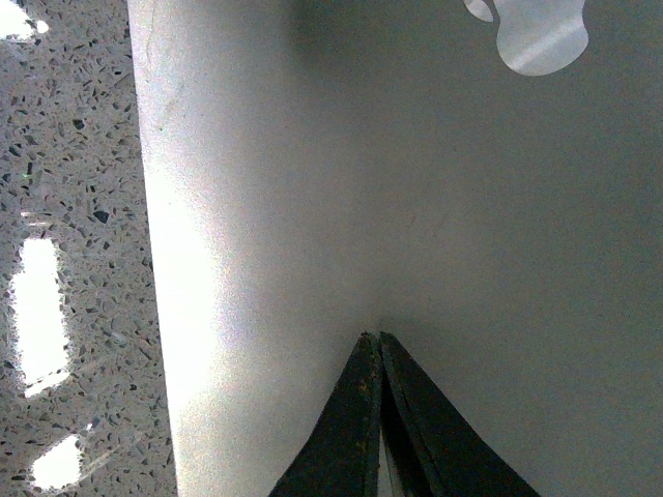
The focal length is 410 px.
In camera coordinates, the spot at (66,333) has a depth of 10.6 centimeters.
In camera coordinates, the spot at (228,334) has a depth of 10.1 centimeters.
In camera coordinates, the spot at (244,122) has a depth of 10.0 centimeters.
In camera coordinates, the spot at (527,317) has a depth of 11.2 centimeters.
